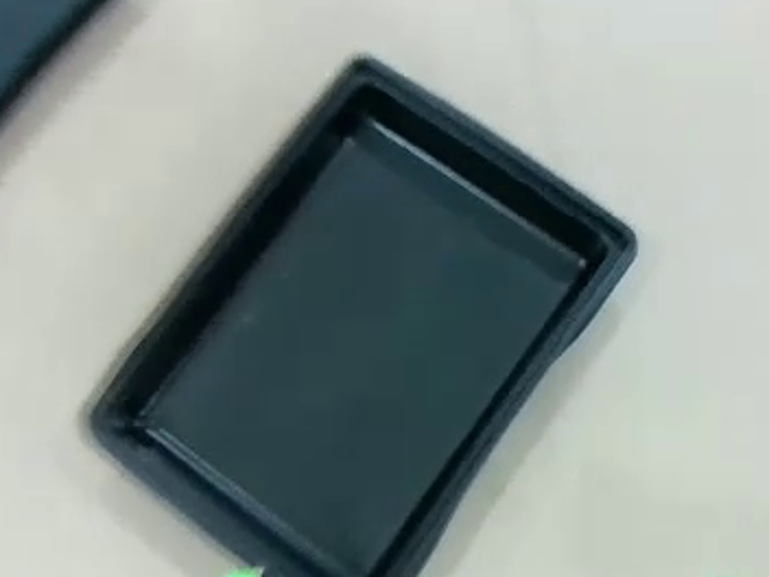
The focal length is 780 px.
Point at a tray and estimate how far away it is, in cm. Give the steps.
Position in the image: (315, 398)
Endpoints: (220, 540), (496, 141)
Size in pixels = sqrt((496 - 220)^2 + (540 - 141)^2) = 485 px
Physical size ≈ 18.6 cm
Depth = focal length * physical size / size in pixels = 780 * 18.6 / 485 = 29.9 cm
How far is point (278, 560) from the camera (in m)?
0.281
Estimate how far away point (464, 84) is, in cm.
33.0
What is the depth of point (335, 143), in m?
0.315
